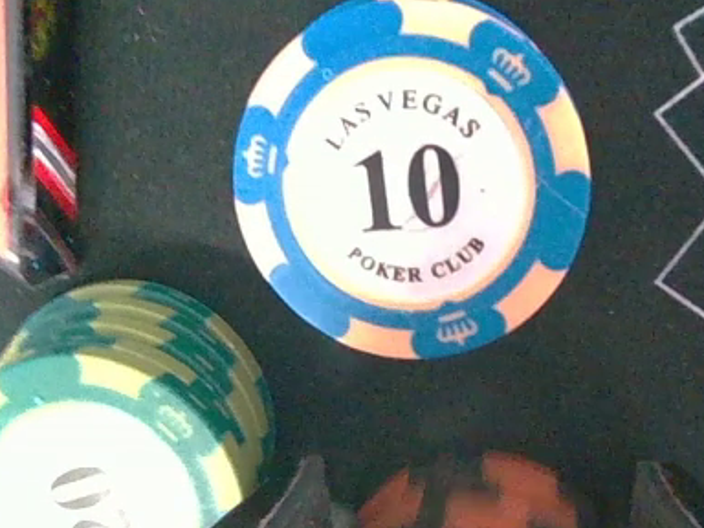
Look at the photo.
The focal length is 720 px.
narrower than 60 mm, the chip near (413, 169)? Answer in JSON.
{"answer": true}
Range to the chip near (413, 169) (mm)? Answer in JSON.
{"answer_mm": 78}
